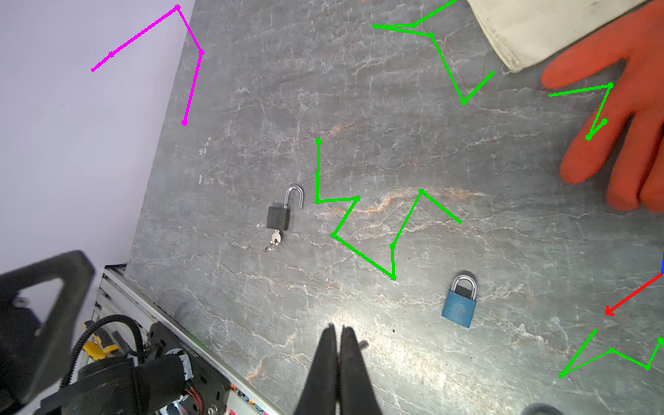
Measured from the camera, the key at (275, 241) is thirty-five centimetres away.
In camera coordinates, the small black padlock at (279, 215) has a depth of thirty-five centimetres.
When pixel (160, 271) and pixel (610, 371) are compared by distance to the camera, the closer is pixel (610, 371).
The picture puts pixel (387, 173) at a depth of twenty-nine centimetres.
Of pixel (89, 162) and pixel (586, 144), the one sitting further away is pixel (89, 162).
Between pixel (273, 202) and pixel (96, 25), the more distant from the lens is pixel (96, 25).
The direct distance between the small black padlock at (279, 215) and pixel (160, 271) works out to twenty-nine centimetres.
